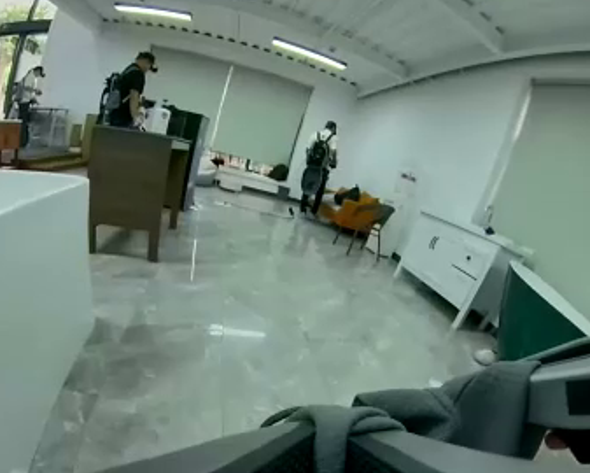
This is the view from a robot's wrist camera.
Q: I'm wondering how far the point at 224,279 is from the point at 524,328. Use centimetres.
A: My estimate is 184.5 cm.
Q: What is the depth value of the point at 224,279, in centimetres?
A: 161.1 cm or so.
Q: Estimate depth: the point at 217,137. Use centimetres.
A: About 517.2 cm.
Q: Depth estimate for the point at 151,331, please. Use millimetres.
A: Close to 985 mm.
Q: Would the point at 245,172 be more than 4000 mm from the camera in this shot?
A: Yes.
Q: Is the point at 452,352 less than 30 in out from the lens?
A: No.
